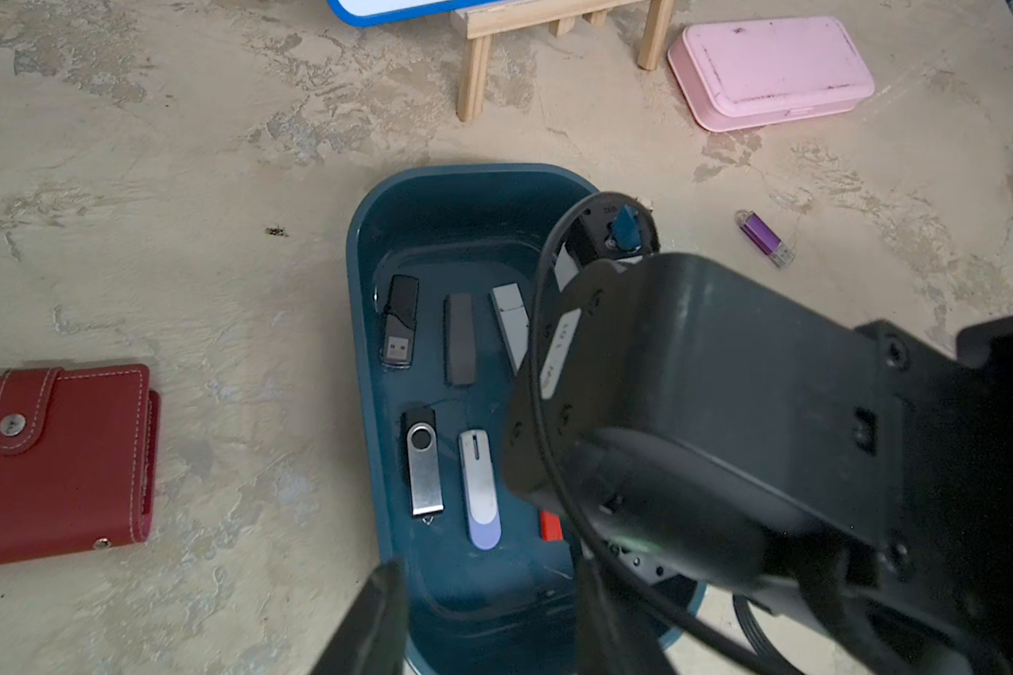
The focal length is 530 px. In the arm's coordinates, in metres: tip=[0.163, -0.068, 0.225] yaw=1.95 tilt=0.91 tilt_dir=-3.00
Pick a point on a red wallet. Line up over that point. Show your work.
Red wallet: at (15, 461)
Where the gripper would land: (384, 552)
Offset right in the picture: about -0.169 m
Offset up in the picture: about 0.036 m
Picture right, in the arm's axes = (cos(yaw), sin(yaw)) = (cos(1.95), sin(1.95)) = (-0.370, 0.929)
Picture up, in the arm's axes = (-sin(yaw), cos(yaw)) = (-0.929, -0.370)
Move = offset right * picture right + offset up * picture up = -0.169 * (-0.370, 0.929) + 0.036 * (-0.929, -0.370) = (0.029, -0.170) m
New position = tip + move = (0.163, -0.068) + (0.029, -0.170) = (0.192, -0.238) m
Length of the move = sqrt(0.029^2 + (-0.170)^2) = 0.172 m
Lined up before the move (within 0.02 m)? 0.172 >= 0.02, so no
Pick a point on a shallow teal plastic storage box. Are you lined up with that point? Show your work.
Shallow teal plastic storage box: at (450, 226)
Where the gripper would land: (384, 552)
Offset right in the picture: about 0.025 m
Offset up in the picture: about 0.178 m
Picture right, in the arm's axes = (cos(yaw), sin(yaw)) = (cos(1.95), sin(1.95)) = (-0.370, 0.929)
Picture up, in the arm's axes = (-sin(yaw), cos(yaw)) = (-0.929, -0.370)
Move = offset right * picture right + offset up * picture up = 0.025 * (-0.370, 0.929) + 0.178 * (-0.929, -0.370) = (-0.175, -0.043) m
New position = tip + move = (0.163, -0.068) + (-0.175, -0.043) = (-0.012, -0.111) m
Length of the move = sqrt((-0.175)^2 + (-0.043)^2) = 0.180 m
Lined up (within 0.02 m)? 0.180 >= 0.02, so no
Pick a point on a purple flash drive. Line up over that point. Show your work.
Purple flash drive: at (752, 226)
Where the gripper would land: (384, 552)
Offset right in the picture: about 0.272 m
Offset up in the picture: about 0.220 m
Picture right, in the arm's axes = (cos(yaw), sin(yaw)) = (cos(1.95), sin(1.95)) = (-0.370, 0.929)
Picture up, in the arm's axes = (-sin(yaw), cos(yaw)) = (-0.929, -0.370)
Move = offset right * picture right + offset up * picture up = 0.272 * (-0.370, 0.929) + 0.220 * (-0.929, -0.370) = (-0.305, 0.171) m
New position = tip + move = (0.163, -0.068) + (-0.305, 0.171) = (-0.142, 0.103) m
Length of the move = sqrt((-0.305)^2 + 0.171^2) = 0.350 m
Lined up before the move (within 0.02 m)? 0.350 >= 0.02, so no
